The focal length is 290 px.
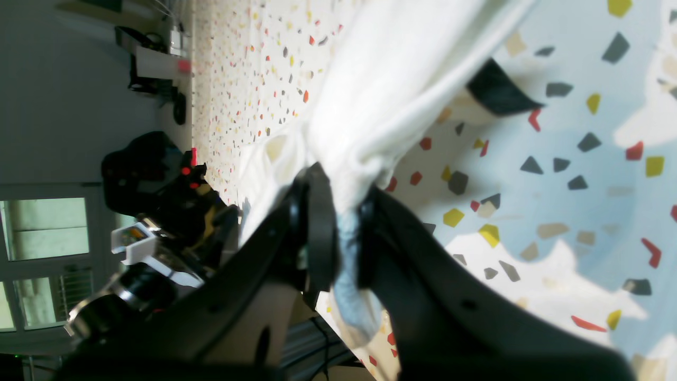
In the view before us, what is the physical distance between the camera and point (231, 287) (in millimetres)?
62

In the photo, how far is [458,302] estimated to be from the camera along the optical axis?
2.20 inches

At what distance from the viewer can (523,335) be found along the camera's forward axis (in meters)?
0.05
